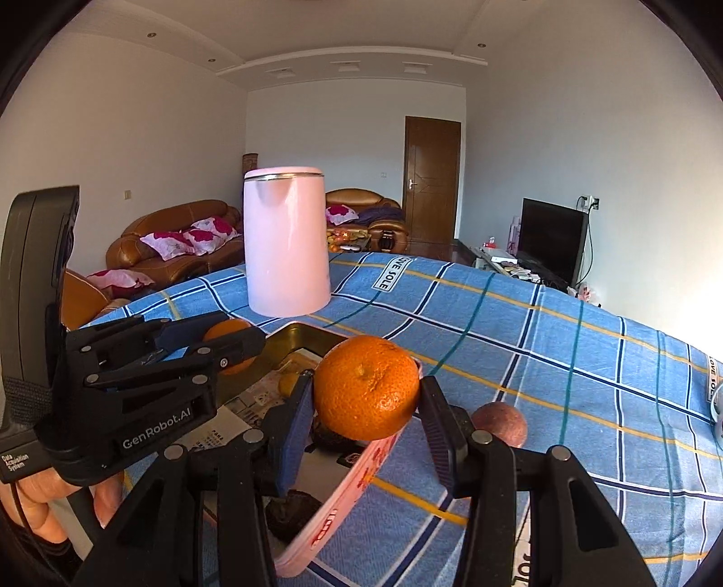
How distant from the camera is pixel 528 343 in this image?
1.033 feet

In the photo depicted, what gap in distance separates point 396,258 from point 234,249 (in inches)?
91.50

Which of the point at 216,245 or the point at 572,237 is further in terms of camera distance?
the point at 216,245

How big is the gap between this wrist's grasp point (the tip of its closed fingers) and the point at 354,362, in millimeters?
27

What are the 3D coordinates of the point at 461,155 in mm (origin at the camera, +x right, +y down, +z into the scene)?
(1511, -2441, 3679)

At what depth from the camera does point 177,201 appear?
2.60 meters

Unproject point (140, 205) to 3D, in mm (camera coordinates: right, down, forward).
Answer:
(-2376, -1116, 2059)

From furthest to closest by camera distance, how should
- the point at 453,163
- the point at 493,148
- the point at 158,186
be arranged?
the point at 453,163 → the point at 493,148 → the point at 158,186

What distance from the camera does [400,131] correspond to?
3.56 m

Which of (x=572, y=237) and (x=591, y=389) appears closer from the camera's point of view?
(x=591, y=389)

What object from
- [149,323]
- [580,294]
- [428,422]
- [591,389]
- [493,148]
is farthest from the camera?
[493,148]

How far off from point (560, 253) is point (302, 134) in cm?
392.0

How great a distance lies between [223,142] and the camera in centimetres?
314.4

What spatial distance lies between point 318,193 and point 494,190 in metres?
3.07

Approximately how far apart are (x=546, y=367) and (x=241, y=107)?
499.1 cm

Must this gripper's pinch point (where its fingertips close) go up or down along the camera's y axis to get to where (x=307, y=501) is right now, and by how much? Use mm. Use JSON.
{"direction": "down", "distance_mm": 78}

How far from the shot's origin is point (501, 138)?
2.32 m

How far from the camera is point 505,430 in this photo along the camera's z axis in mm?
164

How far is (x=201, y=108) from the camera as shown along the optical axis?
8.156 feet

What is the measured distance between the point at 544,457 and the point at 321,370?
0.09 meters

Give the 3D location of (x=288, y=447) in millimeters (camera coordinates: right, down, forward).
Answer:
(-23, 41, 73)

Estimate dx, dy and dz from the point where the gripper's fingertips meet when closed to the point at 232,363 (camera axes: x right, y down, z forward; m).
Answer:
(-0.073, -0.008, 0.007)

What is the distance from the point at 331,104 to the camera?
337.5cm

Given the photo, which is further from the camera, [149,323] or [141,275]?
[141,275]

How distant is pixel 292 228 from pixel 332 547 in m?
0.35

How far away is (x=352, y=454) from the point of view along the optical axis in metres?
0.19

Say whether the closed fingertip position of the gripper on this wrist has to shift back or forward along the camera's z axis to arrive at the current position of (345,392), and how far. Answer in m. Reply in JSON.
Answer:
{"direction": "back", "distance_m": 0.028}
